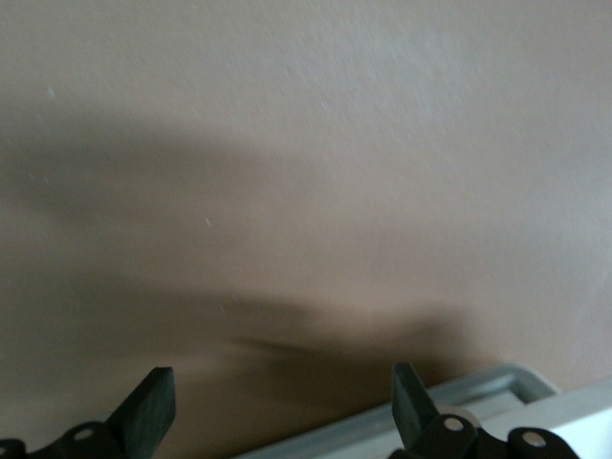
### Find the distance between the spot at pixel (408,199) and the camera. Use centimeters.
About 18.5 cm

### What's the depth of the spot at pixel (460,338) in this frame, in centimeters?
About 21.7 cm

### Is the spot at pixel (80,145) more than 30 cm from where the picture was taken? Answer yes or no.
No

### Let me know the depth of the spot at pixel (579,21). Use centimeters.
About 17.0 cm

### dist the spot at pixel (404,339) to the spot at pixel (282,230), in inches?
About 3.8 in

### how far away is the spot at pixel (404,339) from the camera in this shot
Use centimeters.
About 21.0 cm

